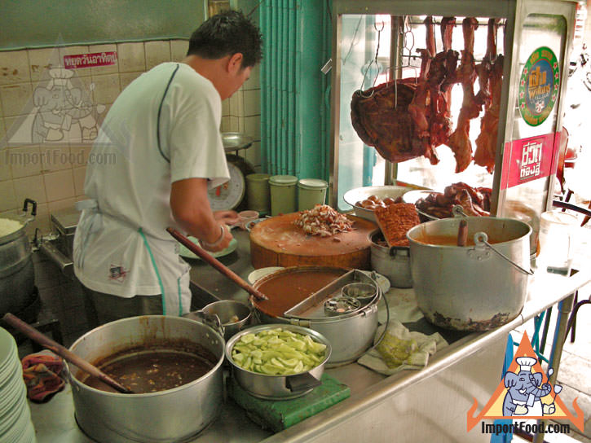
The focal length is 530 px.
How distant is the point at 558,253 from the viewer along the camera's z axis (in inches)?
89.0

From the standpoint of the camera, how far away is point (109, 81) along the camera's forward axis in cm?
331

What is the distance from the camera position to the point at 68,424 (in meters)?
1.41

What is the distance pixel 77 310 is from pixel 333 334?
2421 mm

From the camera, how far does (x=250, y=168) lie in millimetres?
3482

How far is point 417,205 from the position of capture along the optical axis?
2486mm

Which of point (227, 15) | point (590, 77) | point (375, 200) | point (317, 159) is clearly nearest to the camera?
point (227, 15)

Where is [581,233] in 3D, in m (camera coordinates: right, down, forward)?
(1.25, 0.05, 2.32)

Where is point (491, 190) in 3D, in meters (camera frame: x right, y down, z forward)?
(0.82, -0.13, 2.23)

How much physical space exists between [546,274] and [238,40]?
5.22ft

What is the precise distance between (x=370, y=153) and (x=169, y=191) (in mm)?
1971

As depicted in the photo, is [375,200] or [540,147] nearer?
[540,147]

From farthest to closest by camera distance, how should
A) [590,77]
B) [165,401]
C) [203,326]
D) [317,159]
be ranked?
1. [590,77]
2. [317,159]
3. [203,326]
4. [165,401]

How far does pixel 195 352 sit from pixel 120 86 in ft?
7.69

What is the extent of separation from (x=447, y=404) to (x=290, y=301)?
26.7 inches

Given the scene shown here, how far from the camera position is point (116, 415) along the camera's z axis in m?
1.25

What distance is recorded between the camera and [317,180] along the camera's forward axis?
10.3 feet

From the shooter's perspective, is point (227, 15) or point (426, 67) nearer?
point (227, 15)

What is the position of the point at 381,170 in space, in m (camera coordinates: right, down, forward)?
(0.58, -0.34, 3.57)

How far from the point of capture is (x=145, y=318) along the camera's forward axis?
157 centimetres

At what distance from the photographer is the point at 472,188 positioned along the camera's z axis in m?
2.43

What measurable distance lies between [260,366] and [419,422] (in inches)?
27.7

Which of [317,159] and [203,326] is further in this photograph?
[317,159]
